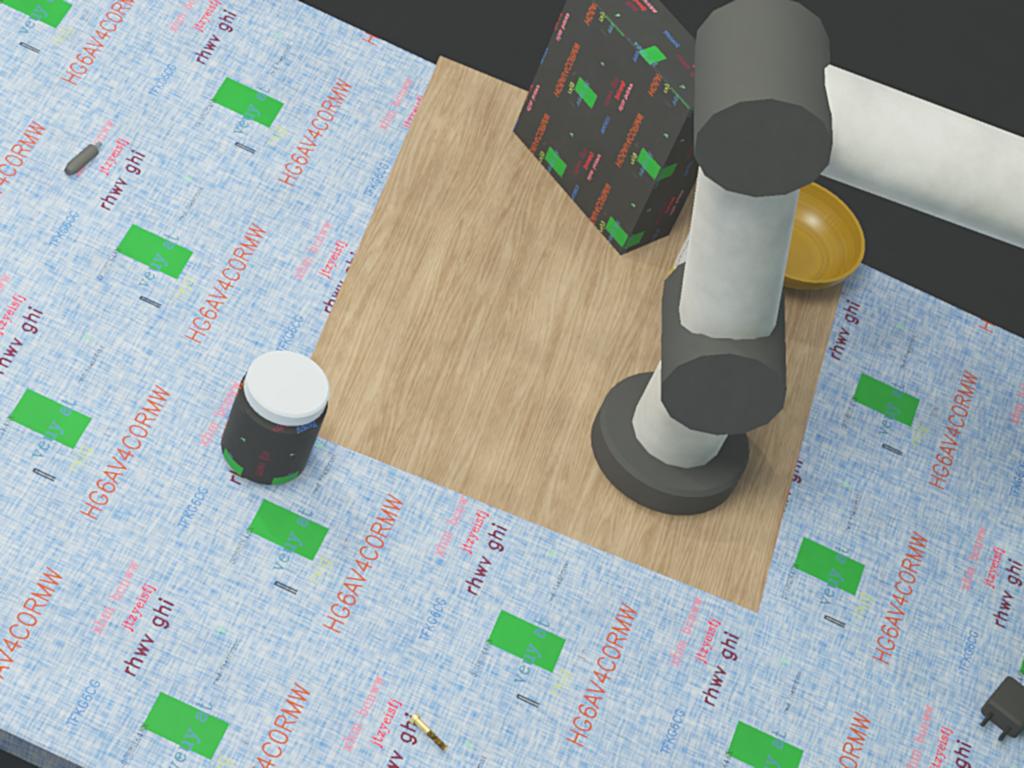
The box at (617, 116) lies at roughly 8.7 feet from the camera.
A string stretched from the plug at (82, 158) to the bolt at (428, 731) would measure 2.1 feet.
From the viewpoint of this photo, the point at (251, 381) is 7.8 feet away.
